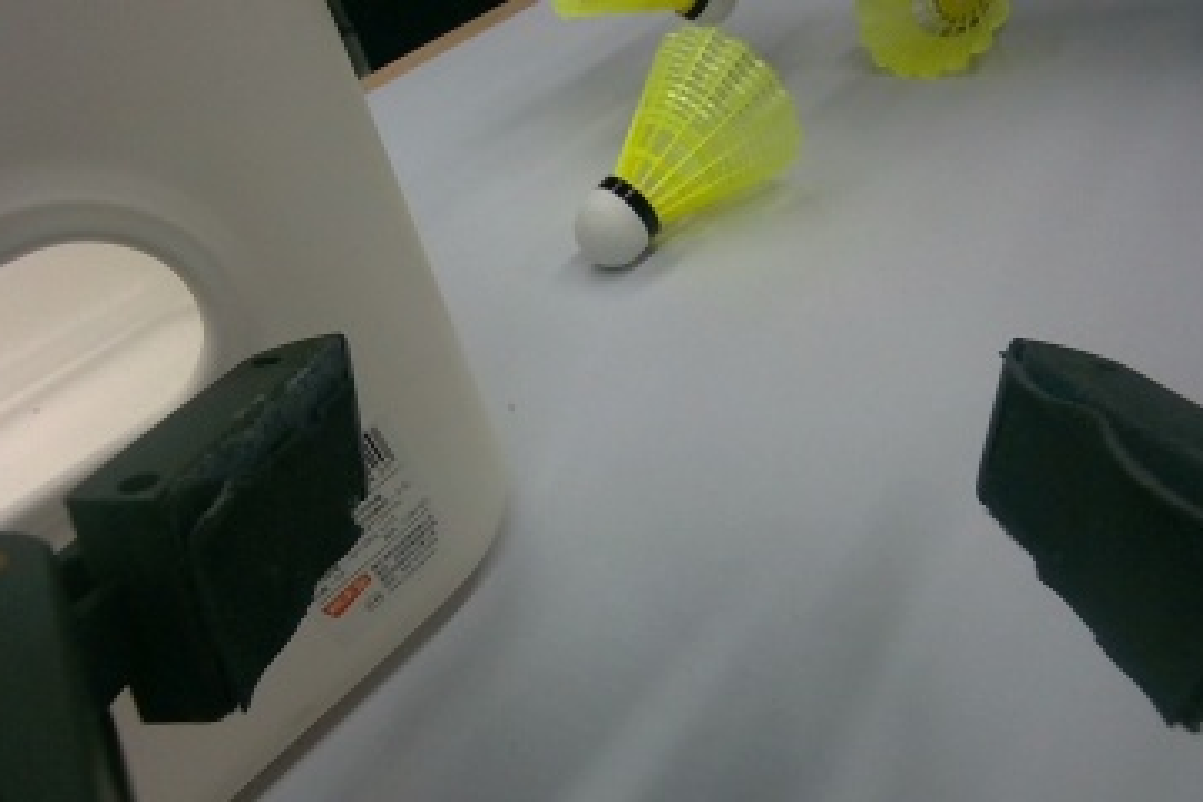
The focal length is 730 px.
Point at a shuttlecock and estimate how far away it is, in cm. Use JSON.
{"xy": [923, 35], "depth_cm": 32.6}
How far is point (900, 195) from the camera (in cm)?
25.8
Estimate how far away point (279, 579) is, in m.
0.073
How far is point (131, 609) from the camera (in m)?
0.062
